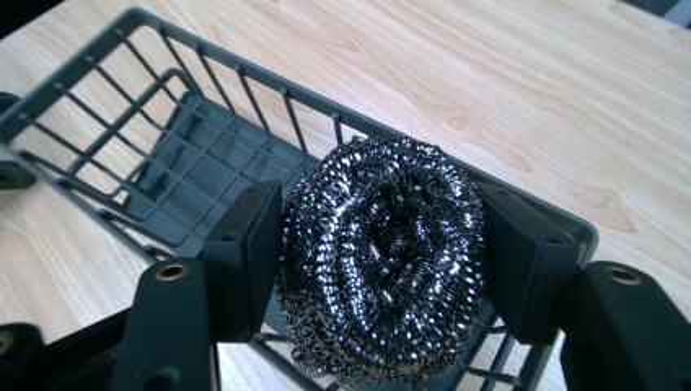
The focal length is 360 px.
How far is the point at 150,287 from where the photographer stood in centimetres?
6.3

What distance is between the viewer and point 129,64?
0.306 meters

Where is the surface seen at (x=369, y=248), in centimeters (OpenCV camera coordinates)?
(0.6, 1.3, 8.4)

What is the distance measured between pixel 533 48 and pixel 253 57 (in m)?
0.225

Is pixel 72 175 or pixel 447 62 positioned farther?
pixel 447 62

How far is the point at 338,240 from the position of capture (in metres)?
0.081

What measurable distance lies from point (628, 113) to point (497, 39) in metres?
0.107

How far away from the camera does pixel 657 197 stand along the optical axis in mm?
218

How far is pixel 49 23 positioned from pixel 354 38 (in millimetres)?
295

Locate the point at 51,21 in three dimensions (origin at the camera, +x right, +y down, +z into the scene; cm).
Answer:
(-28.1, -16.6, 33.7)

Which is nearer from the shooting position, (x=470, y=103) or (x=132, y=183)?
(x=132, y=183)

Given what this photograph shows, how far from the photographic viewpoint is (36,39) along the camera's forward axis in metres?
0.330

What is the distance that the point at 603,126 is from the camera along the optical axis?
242 mm

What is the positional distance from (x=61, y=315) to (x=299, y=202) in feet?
0.745

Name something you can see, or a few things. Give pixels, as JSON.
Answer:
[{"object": "dark grey wire basket", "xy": [171, 153]}, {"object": "round steel wire scourer", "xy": [383, 269]}]

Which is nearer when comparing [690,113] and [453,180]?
[453,180]

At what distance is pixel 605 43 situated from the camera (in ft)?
0.884

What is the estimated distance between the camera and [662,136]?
0.235m
